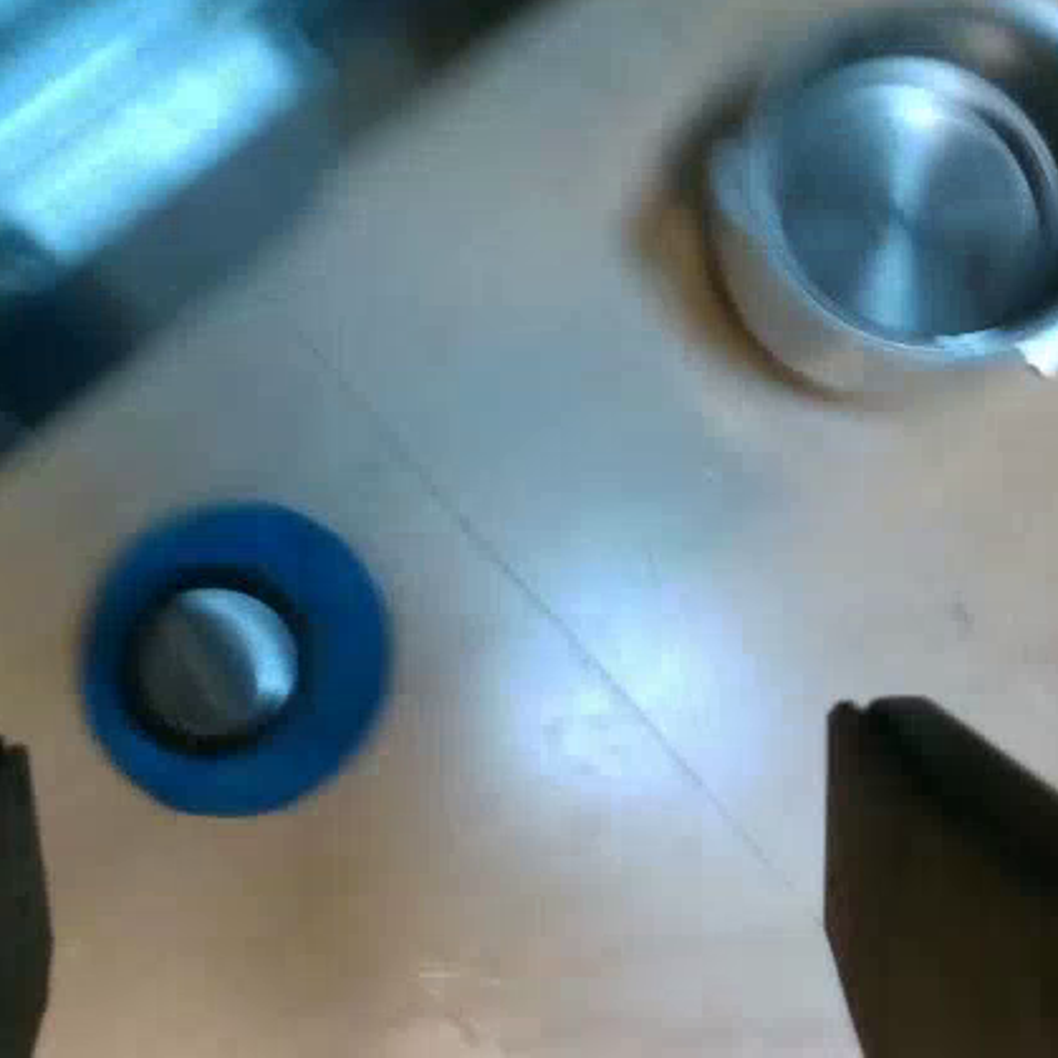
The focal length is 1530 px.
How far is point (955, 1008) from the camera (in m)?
0.098
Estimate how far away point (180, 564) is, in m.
0.255
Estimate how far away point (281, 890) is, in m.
0.253
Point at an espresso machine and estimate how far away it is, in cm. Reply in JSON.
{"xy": [1, 124], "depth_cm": 21.1}
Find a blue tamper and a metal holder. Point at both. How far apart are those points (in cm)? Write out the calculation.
Blue tamper: pixel (233, 660), depth ≈ 25.2 cm
Metal holder: pixel (922, 188), depth ≈ 25.2 cm
Offset across the image ≈ 13.7 cm
Depth offset = 25.2 - 25.2 = 0.0 cm
Distance = sqrt(offset across the image^2 + depth offset^2) = sqrt(13.7^2 + 0.0^2) = 13.7 cm
